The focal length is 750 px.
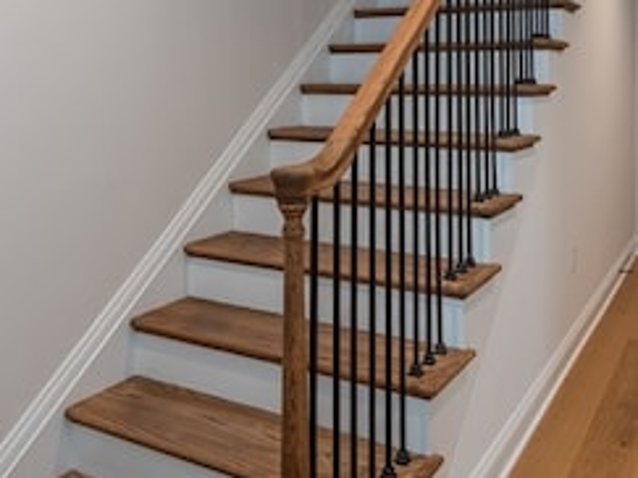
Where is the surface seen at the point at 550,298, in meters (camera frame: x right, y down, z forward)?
(0.91, 0.22, 3.01)

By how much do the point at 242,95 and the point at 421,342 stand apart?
3.91 ft

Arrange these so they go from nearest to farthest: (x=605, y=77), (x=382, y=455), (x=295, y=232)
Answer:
(x=295, y=232) → (x=382, y=455) → (x=605, y=77)

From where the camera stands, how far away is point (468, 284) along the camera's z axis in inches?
80.5

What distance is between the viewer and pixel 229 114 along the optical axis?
271cm

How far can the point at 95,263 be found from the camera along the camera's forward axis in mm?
2288

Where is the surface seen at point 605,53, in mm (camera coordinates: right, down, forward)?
(1524, -990, 3853)

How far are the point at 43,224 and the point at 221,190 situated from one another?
28.8 inches

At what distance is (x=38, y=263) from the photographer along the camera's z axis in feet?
6.95

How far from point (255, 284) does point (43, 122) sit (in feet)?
2.71

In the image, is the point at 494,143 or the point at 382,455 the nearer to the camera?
the point at 382,455

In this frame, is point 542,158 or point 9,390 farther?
point 542,158

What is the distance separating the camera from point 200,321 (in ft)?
7.80

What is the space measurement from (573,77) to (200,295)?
183 cm

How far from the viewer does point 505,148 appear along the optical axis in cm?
232

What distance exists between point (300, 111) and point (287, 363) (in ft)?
5.77

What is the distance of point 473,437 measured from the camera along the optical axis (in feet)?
7.51

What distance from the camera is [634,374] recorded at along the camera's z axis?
3331 millimetres

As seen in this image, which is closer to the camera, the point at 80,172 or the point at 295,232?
the point at 295,232

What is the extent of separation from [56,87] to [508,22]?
152 centimetres

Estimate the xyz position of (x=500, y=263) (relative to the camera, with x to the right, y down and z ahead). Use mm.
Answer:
(550, 63, 2300)

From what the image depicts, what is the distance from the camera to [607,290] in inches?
170

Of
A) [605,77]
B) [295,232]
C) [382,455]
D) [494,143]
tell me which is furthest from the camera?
[605,77]
